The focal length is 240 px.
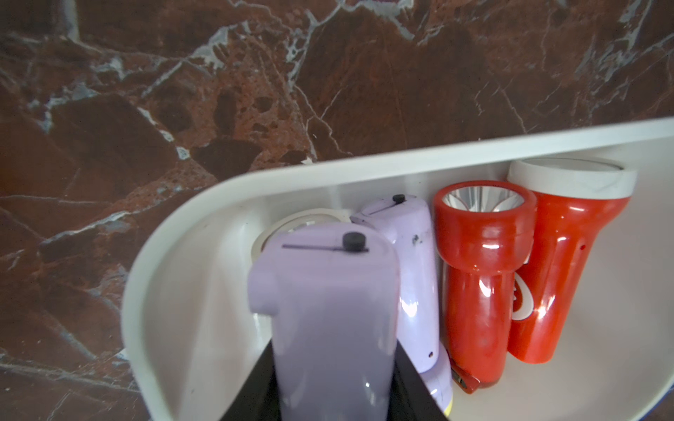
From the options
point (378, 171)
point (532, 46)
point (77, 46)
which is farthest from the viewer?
point (532, 46)

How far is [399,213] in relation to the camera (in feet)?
0.355

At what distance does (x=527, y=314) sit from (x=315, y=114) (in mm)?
163

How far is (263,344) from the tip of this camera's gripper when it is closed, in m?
0.079

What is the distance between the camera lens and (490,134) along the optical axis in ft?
0.455

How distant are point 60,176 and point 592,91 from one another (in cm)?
29.2

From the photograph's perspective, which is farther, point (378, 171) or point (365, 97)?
point (365, 97)

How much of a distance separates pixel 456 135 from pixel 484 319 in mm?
98

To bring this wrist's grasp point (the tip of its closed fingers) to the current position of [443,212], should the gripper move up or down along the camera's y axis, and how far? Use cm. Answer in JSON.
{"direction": "up", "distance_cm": 4.9}

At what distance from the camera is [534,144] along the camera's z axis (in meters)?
0.071

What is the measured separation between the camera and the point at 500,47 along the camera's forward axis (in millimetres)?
127

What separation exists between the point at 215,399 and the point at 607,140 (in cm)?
17.2

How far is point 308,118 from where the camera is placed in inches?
4.75

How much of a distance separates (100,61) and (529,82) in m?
0.215

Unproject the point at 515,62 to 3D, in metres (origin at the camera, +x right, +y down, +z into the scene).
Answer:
(0.100, -0.076, 0.130)

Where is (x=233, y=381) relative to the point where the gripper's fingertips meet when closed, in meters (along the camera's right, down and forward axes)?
(-0.052, 0.032, 0.025)

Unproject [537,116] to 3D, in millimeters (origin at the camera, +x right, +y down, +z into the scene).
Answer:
(121, -52, 141)

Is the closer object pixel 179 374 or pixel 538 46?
pixel 179 374

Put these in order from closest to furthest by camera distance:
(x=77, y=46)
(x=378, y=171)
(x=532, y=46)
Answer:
(x=378, y=171) → (x=77, y=46) → (x=532, y=46)

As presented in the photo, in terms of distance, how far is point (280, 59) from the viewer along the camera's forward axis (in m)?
0.112

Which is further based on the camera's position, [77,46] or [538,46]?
[538,46]

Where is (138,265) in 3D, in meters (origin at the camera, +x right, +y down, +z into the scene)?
(-0.053, 0.014, 0.063)

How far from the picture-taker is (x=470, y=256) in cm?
11.6

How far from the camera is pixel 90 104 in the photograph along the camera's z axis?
0.105 metres

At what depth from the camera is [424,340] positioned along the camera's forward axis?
0.122m

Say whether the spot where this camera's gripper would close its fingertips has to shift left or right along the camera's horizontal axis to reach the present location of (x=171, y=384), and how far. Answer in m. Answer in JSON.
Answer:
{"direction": "left", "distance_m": 0.055}

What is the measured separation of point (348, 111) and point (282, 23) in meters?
0.047
